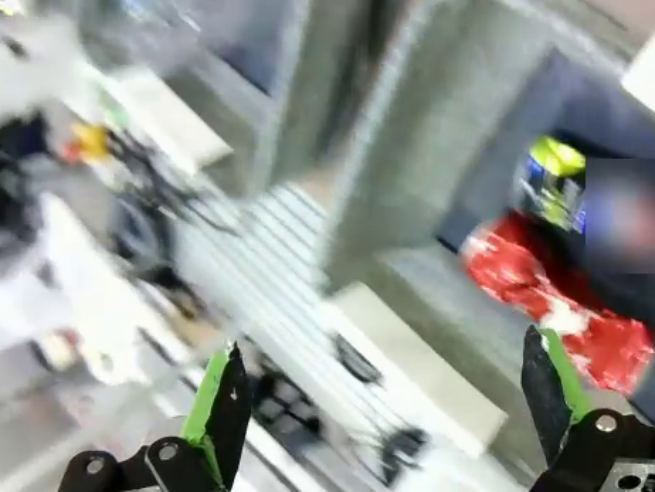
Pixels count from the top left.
[INFO] distance from camera to pixel x=399, y=182: 32.9 centimeters
[INFO] distance from pixel x=504, y=472 to pixel x=331, y=151: 25.6 centimeters
[INFO] camera depth of pixel x=278, y=258: 76.3 centimeters
[INFO] camera depth of pixel x=331, y=151: 38.4 centimeters
[INFO] more distant: pixel x=291, y=209 or pixel x=504, y=472: pixel x=291, y=209
[INFO] distance pixel x=532, y=173 to pixel x=278, y=258: 52.7 centimeters
